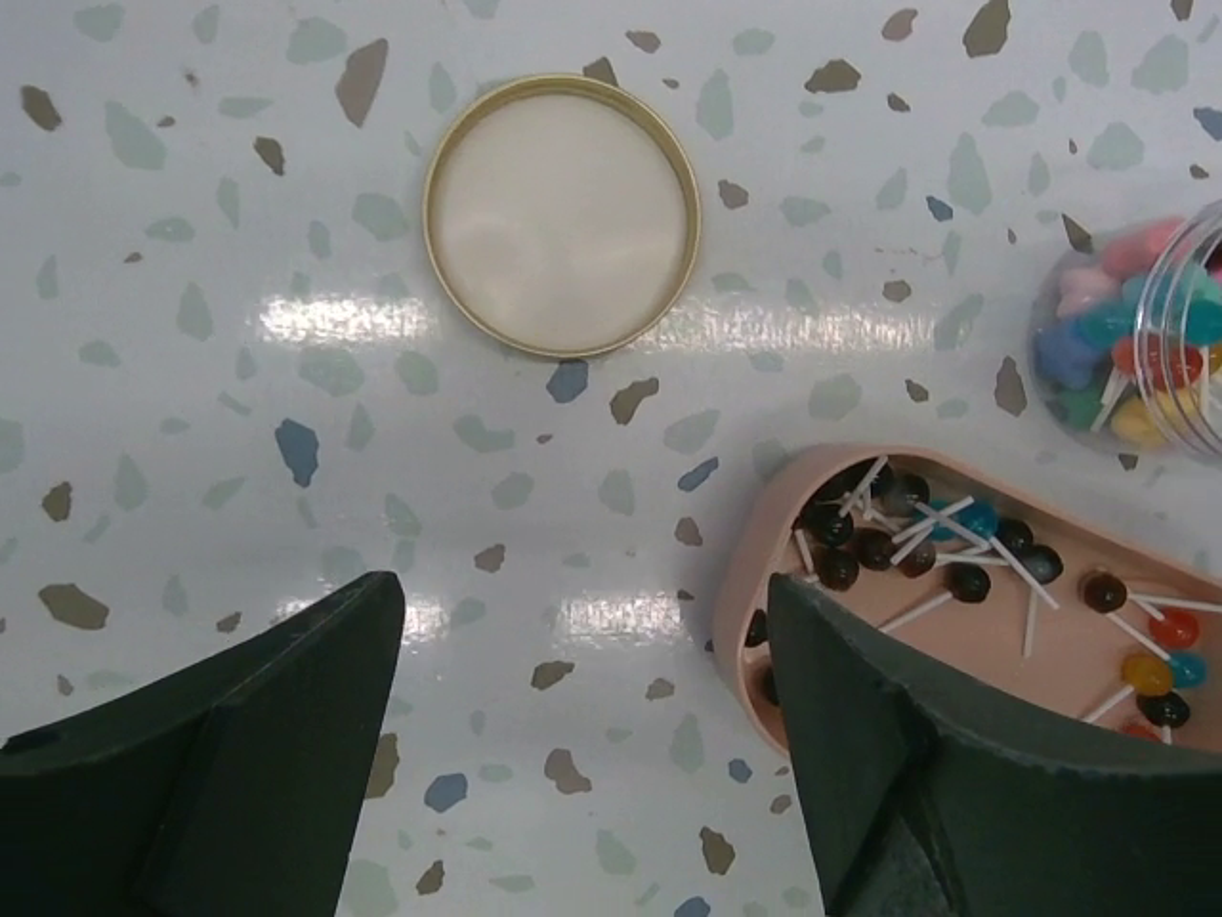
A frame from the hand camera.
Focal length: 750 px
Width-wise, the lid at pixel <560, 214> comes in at 0.09 m.
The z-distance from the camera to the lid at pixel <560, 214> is 0.24 m.
